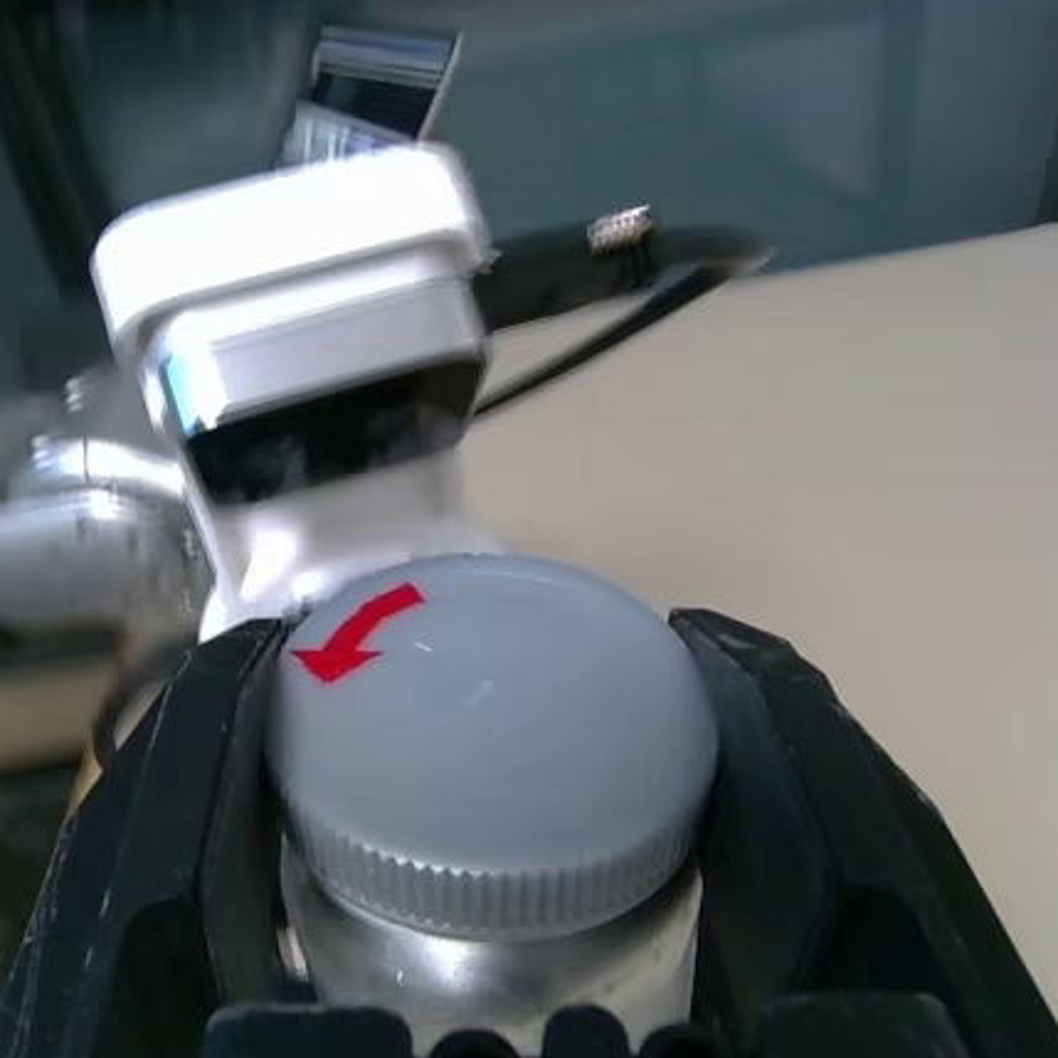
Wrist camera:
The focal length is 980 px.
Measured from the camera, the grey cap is 10 cm away.
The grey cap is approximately 5 cm in width.
